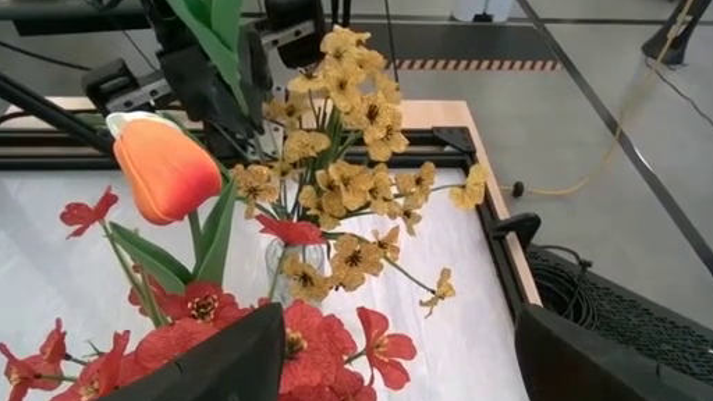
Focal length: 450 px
(1) For my lab report, what is the width of the orange tulip (m)? No need to be exact.
Solution: 0.03
(2) From the camera's point of view, is the orange tulip or the green leaf near <165, 268> farther away?
Solution: green leaf
